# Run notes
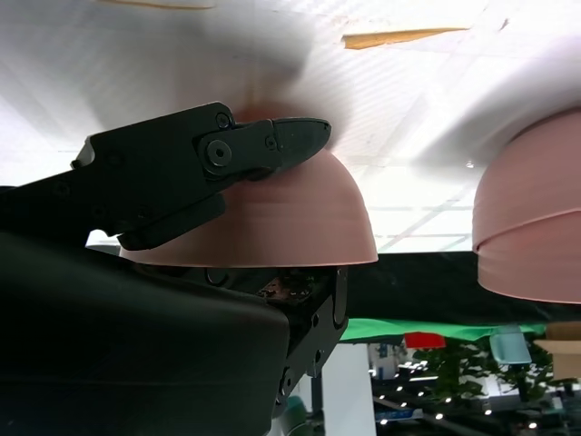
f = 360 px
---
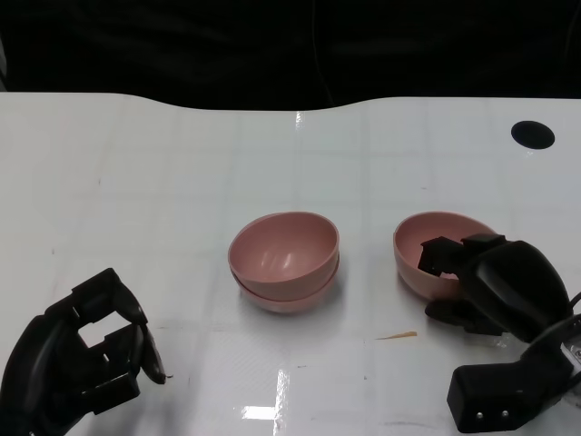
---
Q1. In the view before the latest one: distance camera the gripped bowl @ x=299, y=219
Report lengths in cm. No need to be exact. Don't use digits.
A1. twelve centimetres

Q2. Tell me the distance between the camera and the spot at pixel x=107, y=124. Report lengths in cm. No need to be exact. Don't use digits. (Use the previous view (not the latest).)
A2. seventeen centimetres

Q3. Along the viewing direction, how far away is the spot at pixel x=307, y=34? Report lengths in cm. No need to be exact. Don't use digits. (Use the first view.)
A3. thirteen centimetres

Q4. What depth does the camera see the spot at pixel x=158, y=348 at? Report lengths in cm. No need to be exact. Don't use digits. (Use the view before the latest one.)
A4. six centimetres

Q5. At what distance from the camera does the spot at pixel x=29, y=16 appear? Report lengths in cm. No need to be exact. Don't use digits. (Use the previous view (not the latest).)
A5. eleven centimetres

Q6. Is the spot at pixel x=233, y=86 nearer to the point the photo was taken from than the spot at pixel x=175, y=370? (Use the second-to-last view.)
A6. no

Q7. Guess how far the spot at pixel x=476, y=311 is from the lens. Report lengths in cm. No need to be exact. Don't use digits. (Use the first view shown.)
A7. eighty-five centimetres

